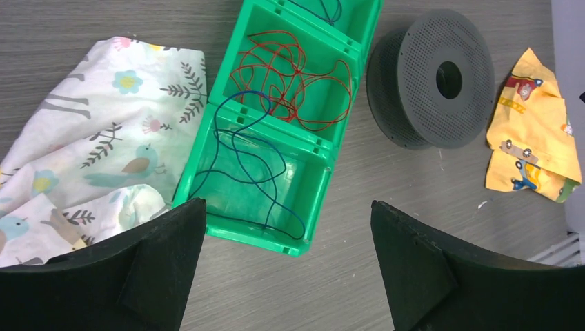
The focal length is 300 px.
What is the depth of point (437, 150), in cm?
51.2
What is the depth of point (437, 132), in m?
0.415
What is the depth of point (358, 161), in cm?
44.7
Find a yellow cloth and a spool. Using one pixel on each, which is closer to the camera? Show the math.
Yellow cloth: pixel (534, 161), depth ≈ 59.6 cm
Spool: pixel (431, 85), depth ≈ 41.2 cm
Compare the depths: 41.2 < 59.6
Answer: spool
